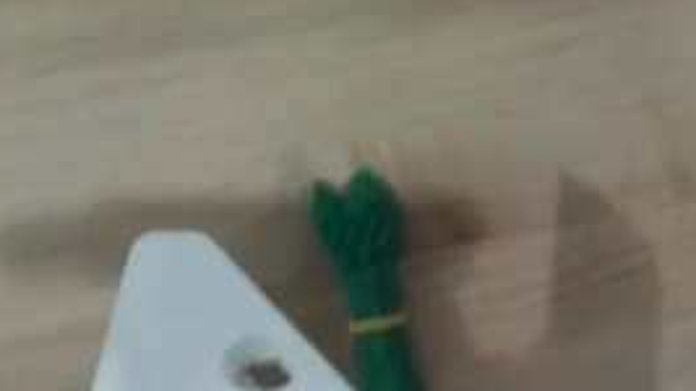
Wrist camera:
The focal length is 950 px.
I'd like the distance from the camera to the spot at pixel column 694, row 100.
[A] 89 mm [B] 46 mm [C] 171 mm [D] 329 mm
D

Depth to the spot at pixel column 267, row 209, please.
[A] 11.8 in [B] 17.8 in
A

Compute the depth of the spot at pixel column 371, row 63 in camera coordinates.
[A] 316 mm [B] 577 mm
A

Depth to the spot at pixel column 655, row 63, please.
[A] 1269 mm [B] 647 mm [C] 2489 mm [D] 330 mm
D

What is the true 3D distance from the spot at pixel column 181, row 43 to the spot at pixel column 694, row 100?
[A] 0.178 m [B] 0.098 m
A

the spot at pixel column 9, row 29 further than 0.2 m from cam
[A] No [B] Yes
B

